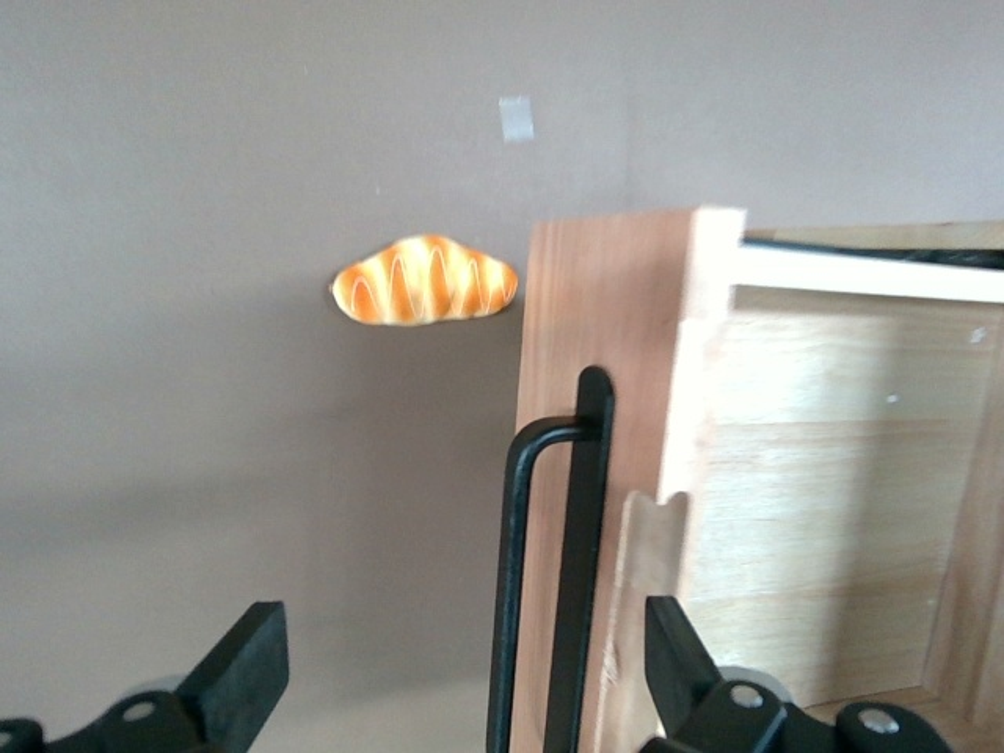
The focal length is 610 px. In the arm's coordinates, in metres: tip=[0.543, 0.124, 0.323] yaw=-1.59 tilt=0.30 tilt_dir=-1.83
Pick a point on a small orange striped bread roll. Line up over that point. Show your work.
Small orange striped bread roll: pixel (424, 281)
Spot straight below the gripper: (364, 360)
Offset right in the image ≈ 0.042 m
Offset up in the image ≈ 0.060 m
Image right, in the arm's axes = (cos(yaw), sin(yaw)) = (cos(-1.59), sin(-1.59)) = (-0.019, -1.000)
Image up, in the arm's axes = (-sin(yaw), cos(yaw)) = (1.000, -0.019)
Move = offset right × image right + offset up × image up = 0.042 × (-0.019, -1.000) + 0.060 × (1.000, -0.019) = (0.059, -0.043) m
New position = tip + move = (0.543, 0.124) + (0.059, -0.043) = (0.602, 0.081) m
Length of the move = √(0.059² + (-0.043)²) = 0.073 m
Lined up to begin with (within 0.02 m)? 0.073 ≥ 0.02, so no
